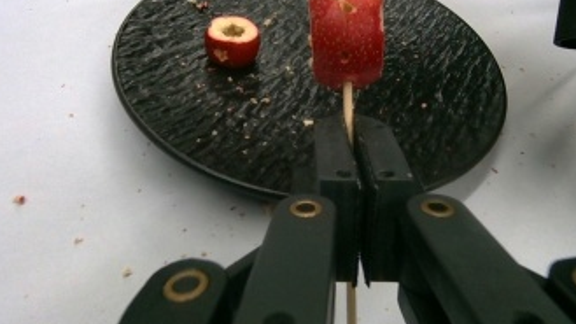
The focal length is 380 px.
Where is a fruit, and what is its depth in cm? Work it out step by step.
Pixel: (231, 34)
Opposite edges: (205, 42), (259, 42)
Size in pixels = 259 - 205 = 54 px
Actual size ~ 2.8 cm
Depth = focal length * actual size / size in pixels = 380 * 2.8 / 54 = 19.7 cm
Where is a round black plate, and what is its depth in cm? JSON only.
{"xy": [226, 118], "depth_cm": 17.6}
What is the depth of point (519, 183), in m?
0.188
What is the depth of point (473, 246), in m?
0.060
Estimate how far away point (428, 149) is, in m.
0.172
